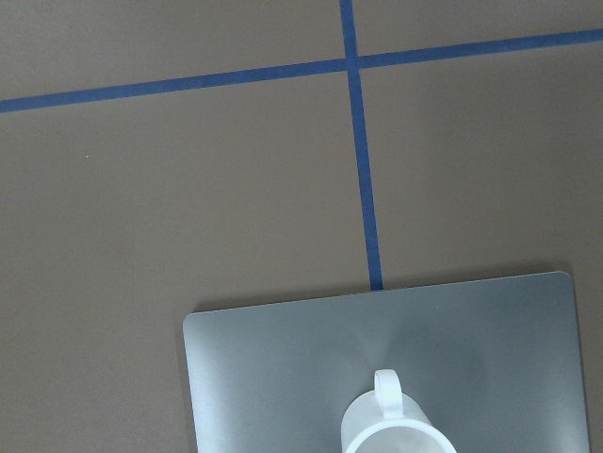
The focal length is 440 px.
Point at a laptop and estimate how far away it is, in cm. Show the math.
Pixel: (312, 367)
Edges: (191, 398), (580, 361)
Apparent size = √((580 - 191)² + (398 - 361)²) = 391 px
Physical size ≈ 30.1 cm
Depth = focal length × physical size / apparent size = 440 × 30.1 / 391 = 33.9 cm
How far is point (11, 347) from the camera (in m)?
0.352
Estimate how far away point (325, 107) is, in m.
0.344
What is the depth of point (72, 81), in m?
0.348
